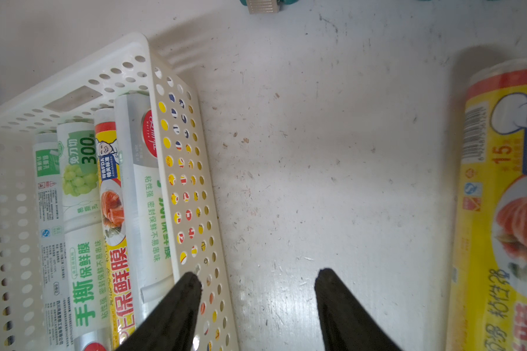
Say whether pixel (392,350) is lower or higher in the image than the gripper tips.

lower

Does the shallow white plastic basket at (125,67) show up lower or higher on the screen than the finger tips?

higher

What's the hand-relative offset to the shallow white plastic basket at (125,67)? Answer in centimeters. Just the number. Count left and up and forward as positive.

(11.8, 8.8, 13.7)

